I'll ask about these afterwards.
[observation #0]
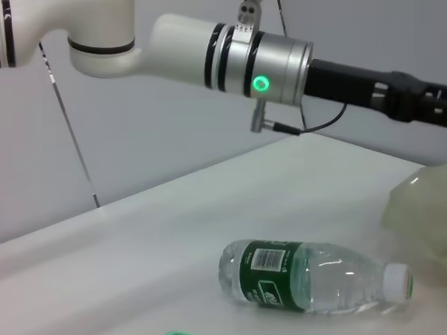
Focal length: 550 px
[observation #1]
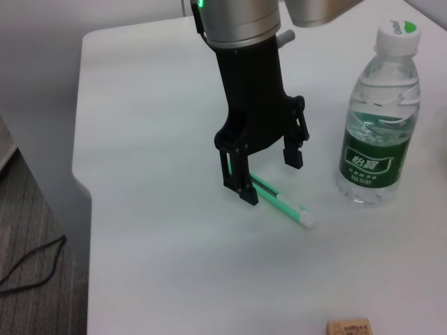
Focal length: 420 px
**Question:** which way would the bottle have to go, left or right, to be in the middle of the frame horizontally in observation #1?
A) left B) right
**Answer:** A

